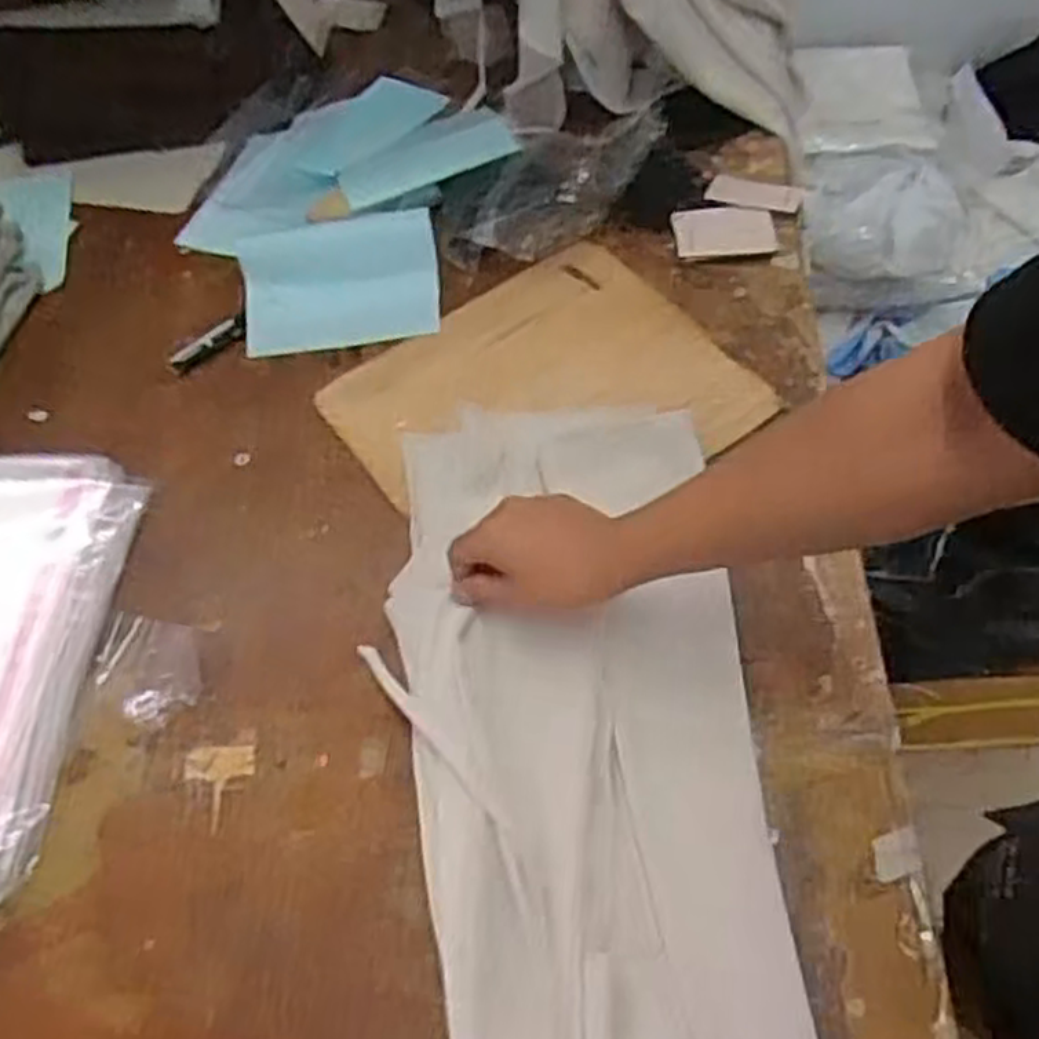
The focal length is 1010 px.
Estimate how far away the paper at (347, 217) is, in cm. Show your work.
Opposite edges: (175, 241), (520, 143)
Actual size ≈ 32.8 cm
Apparent size = sqrt((520 - 175)^2 + (241 - 143)^2) = 359 px
Distance = focal length * actual size / apparent size = 1010 * 32.8 / 359 = 92.3 cm
